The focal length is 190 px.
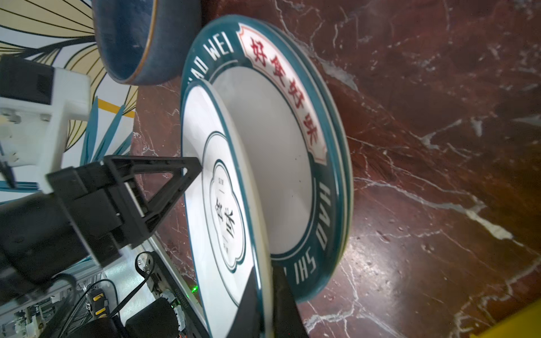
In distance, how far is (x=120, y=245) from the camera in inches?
5.24

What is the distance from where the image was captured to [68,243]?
5.13 inches

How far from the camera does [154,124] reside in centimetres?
29.9

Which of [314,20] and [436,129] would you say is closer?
[436,129]

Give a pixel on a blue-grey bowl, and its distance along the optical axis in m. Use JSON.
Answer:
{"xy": [132, 38], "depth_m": 0.228}

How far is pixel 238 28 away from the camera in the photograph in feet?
0.368

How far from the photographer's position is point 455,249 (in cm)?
11.8

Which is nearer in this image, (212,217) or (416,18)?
(416,18)

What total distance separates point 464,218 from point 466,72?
0.258 ft

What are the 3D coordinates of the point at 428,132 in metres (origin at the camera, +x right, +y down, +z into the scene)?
(0.101, -0.019, 0.118)

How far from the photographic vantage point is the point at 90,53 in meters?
0.307

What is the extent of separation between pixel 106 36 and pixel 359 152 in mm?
295

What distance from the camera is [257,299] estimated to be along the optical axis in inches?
2.77

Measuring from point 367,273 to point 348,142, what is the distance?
9.6cm

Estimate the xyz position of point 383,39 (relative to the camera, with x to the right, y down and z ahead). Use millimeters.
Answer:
(77, -78, 125)

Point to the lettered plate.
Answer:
(286,146)

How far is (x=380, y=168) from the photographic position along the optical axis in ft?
0.444

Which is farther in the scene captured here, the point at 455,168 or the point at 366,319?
the point at 366,319

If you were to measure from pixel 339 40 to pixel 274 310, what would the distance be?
0.161 m
